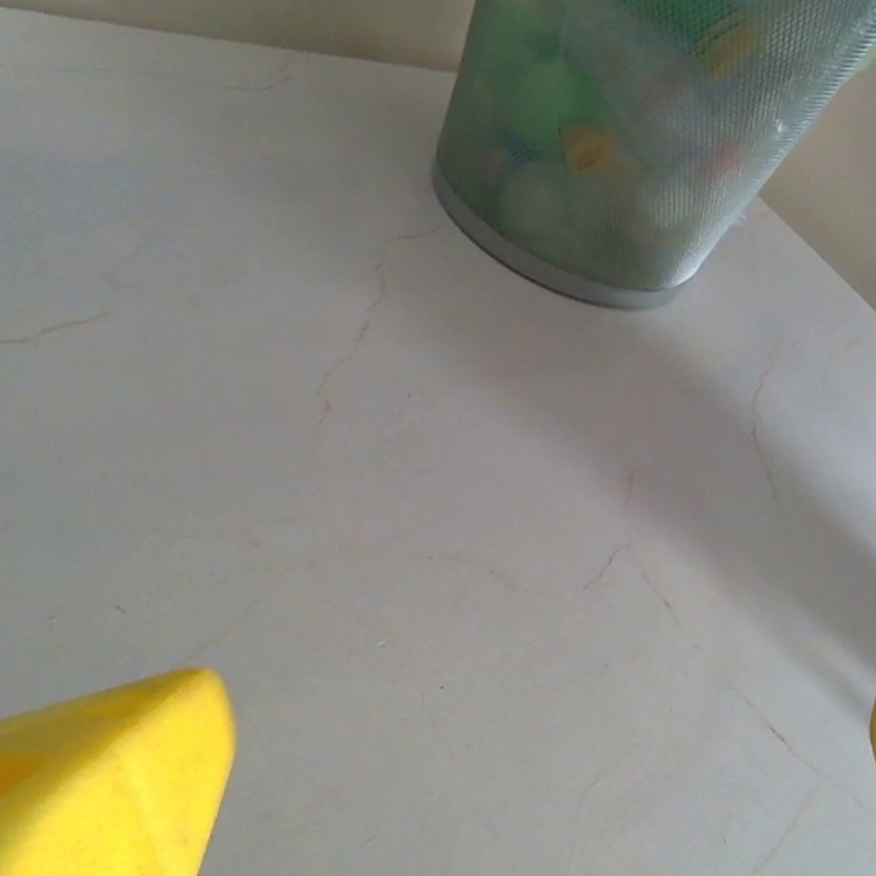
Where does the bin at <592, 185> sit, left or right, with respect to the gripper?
right
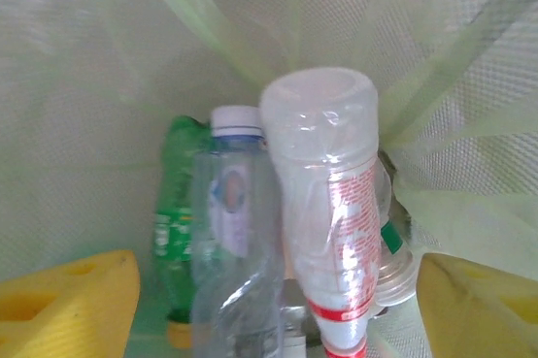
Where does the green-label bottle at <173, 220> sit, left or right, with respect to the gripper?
left
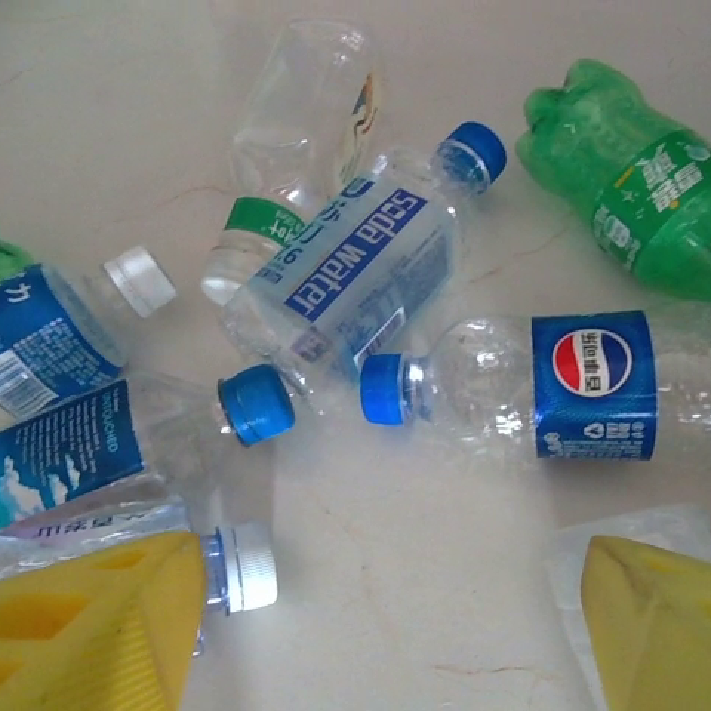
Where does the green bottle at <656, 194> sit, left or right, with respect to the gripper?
right
